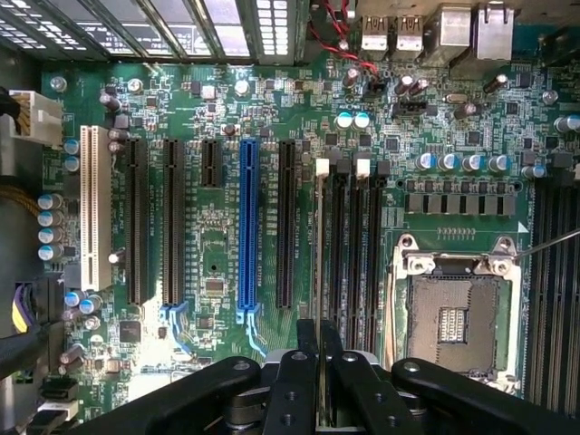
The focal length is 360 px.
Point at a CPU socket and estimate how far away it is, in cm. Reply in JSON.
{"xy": [453, 317], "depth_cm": 20.0}
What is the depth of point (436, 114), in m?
0.195
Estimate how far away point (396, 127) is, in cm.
19.6
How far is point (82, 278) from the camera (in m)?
0.184
